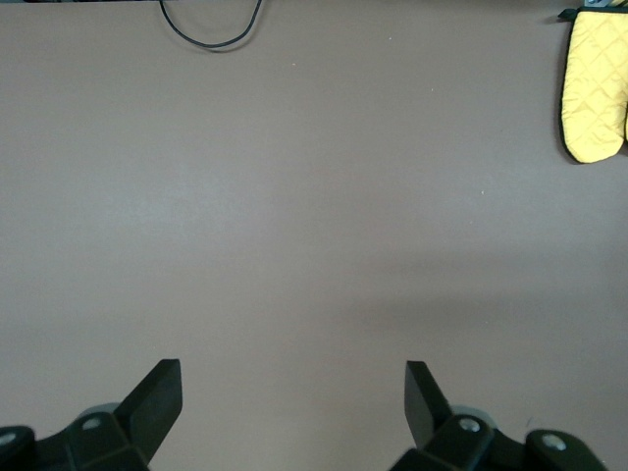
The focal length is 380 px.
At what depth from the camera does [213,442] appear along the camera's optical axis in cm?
60.1

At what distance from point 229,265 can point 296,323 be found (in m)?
0.140

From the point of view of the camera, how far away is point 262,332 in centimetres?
59.8

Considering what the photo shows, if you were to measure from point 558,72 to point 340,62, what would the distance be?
346mm

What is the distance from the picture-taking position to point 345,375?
602 mm

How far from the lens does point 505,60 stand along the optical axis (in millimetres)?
594

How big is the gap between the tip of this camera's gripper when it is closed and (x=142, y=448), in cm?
6.4

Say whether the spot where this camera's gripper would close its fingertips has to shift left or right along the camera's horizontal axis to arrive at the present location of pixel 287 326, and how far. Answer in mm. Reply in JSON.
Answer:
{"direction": "left", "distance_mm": 37}

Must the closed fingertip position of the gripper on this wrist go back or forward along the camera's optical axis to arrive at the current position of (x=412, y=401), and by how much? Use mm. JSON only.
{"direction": "back", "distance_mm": 27}

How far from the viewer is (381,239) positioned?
1.959ft

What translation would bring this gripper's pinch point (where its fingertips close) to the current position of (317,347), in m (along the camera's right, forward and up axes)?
(0.011, 0.436, -0.108)

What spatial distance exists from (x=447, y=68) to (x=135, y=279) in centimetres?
59.1

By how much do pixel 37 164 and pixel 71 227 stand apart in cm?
11.0

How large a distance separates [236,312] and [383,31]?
49.5 centimetres

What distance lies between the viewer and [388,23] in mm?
590

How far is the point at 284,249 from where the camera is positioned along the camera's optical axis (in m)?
0.595

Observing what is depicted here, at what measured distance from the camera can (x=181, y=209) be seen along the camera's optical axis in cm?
59.2

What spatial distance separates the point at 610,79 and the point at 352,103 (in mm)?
399

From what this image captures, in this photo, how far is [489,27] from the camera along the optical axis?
59.3 centimetres

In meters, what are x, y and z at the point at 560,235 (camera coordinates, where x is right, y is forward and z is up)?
(0.389, 0.602, 0.008)

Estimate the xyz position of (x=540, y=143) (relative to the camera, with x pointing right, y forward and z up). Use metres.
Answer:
(0.353, 0.598, 0.152)

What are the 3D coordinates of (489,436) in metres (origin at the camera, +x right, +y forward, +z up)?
(0.046, 0.101, -0.052)
